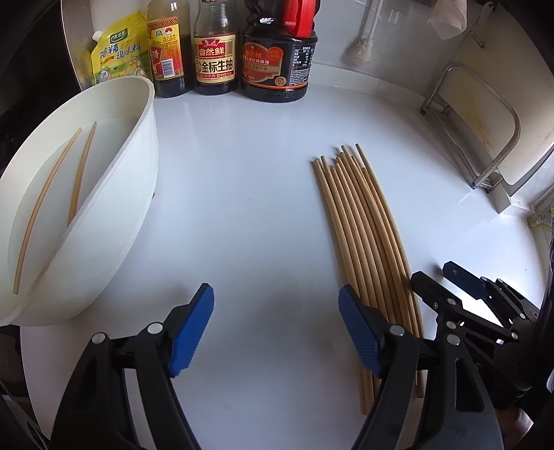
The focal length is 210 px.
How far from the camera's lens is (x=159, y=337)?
0.218 ft

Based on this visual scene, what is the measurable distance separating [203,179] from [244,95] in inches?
6.84

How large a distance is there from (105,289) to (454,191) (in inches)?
16.96

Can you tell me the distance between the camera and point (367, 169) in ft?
0.69

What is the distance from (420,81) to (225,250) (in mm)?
483

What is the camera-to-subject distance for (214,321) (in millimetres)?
133

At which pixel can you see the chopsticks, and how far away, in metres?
[364, 235], 0.170 metres

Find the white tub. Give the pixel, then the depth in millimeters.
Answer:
[114,194], 93 millimeters

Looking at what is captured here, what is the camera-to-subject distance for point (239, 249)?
159 mm

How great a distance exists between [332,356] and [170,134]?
0.913ft

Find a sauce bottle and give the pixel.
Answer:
(215, 48)

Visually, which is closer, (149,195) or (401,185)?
(149,195)

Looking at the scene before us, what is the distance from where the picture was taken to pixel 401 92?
0.31m

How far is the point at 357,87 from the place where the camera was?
0.31 metres

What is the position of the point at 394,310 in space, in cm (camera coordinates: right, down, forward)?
(9.5, 6.4, 14.4)

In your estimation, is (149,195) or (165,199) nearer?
(149,195)

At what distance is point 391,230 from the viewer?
6.93 inches

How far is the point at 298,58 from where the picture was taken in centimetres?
19.8

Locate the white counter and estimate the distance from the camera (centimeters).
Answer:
[242, 194], 18.2 centimeters

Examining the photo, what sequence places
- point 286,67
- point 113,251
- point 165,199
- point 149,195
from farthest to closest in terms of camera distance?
point 286,67
point 165,199
point 149,195
point 113,251

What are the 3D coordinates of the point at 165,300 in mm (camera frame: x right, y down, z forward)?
(-81, 50, 134)
